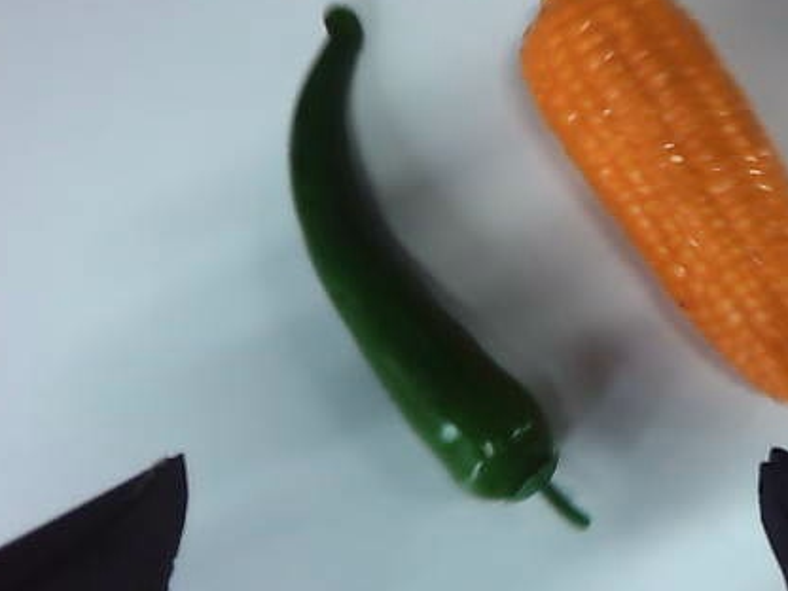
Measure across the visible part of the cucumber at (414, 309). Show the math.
Real size: about 14.1 cm
Edge pixels: (306, 79), (504, 501)
Size in pixels = sqrt((504 - 306)^2 + (501 - 79)^2) = 466 px
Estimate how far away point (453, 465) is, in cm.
23.1
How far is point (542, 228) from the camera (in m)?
0.278
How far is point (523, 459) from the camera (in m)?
0.227
